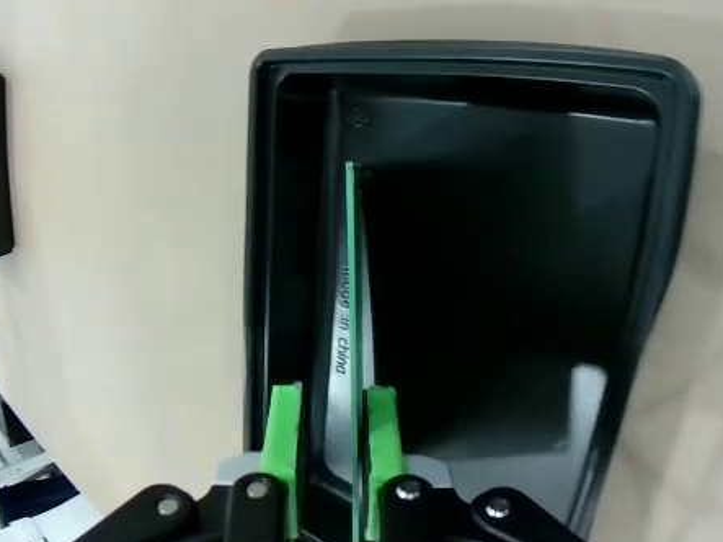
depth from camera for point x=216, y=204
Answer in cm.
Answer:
The depth is 26.2 centimeters.
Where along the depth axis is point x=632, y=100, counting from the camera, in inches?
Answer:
It's roughly 5.1 inches from the lens.
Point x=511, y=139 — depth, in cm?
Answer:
Estimated at 16.6 centimeters.
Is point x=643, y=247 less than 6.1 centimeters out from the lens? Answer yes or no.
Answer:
No.
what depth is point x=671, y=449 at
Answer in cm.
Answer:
Maybe 15.1 centimeters.
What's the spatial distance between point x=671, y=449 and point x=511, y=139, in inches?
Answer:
roughly 4.1 inches
